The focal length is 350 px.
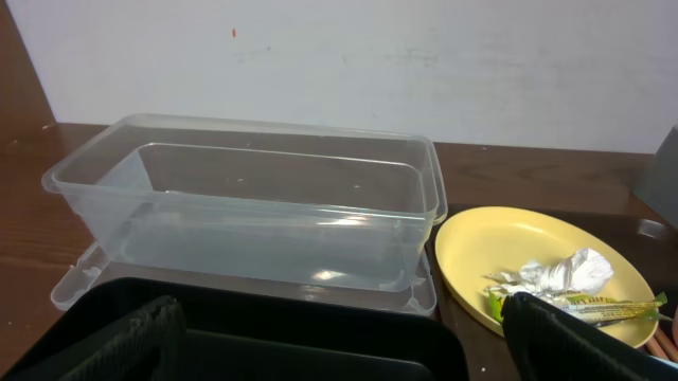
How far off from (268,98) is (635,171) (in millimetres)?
603

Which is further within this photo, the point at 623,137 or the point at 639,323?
the point at 623,137

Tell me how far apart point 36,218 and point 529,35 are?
2.269ft

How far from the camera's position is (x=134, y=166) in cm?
36.3

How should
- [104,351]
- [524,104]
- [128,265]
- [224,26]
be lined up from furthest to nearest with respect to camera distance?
[524,104], [224,26], [128,265], [104,351]

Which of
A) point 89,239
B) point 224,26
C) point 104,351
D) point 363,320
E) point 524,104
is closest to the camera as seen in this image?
point 104,351

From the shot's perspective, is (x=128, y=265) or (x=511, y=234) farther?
(x=511, y=234)

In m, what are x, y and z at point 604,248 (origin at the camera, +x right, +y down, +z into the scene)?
(0.263, 0.057, 0.341)

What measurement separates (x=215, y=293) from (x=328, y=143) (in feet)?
0.606

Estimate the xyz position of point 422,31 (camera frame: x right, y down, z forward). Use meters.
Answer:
(0.121, -0.241, 0.515)

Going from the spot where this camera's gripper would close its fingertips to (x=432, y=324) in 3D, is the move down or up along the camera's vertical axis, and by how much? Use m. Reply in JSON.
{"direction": "down", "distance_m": 0.059}

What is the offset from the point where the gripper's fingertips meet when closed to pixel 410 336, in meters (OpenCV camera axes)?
(0.051, 0.071, 0.153)

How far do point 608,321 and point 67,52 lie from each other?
79.0 cm

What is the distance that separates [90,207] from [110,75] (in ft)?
1.328

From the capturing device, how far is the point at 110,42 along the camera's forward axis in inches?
21.50

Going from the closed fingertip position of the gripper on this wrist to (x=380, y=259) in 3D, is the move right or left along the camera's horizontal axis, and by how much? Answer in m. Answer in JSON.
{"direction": "right", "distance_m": 0.034}

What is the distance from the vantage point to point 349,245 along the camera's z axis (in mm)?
278

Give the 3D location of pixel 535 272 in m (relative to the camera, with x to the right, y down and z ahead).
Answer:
(0.175, 0.073, 0.308)

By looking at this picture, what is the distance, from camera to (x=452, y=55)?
53.0 cm

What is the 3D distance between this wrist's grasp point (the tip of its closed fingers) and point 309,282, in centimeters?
22.4

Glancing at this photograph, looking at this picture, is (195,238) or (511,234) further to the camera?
(511,234)

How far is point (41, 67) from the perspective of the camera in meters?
0.570

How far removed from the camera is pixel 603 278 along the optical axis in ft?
0.978

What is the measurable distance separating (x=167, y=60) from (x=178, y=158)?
26.1cm

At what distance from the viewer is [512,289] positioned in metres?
0.303

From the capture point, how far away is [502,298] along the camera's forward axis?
0.957 ft

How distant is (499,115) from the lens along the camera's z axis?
575 mm
